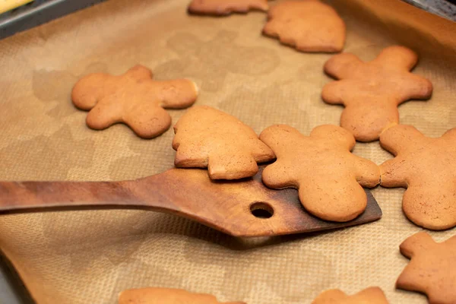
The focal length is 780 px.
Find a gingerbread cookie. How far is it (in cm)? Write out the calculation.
Pixel: (132, 100)
Opposite edges: (71, 97), (194, 100)
Size in pixels = √((194 − 71)² + (100 − 97)²) = 123 px
Physical size ≈ 8.5 cm
Distance = focal length × physical size ÷ size in pixels = 780 × 8.5 ÷ 123 = 53.9 cm
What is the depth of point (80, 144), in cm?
52.0
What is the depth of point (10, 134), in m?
0.528
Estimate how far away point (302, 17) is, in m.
0.591
